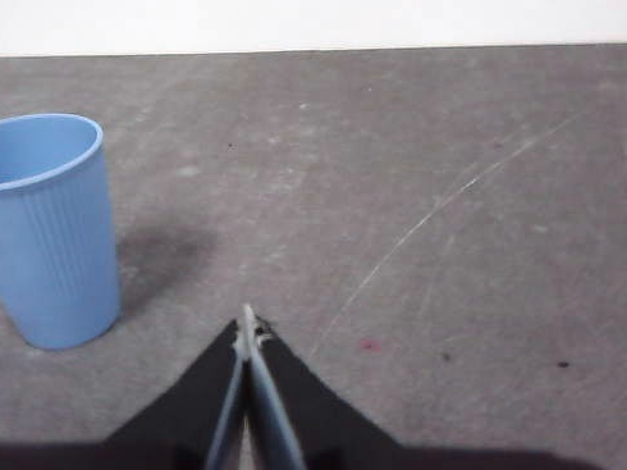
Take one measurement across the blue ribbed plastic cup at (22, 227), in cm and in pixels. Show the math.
True size ≈ 12.4 cm
Edge pixels: (10, 118), (37, 346)
Size in pixels = √((37 - 10)² + (346 - 118)²) = 230 px
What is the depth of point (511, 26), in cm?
67.1
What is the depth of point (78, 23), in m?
0.774
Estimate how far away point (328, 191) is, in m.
0.435
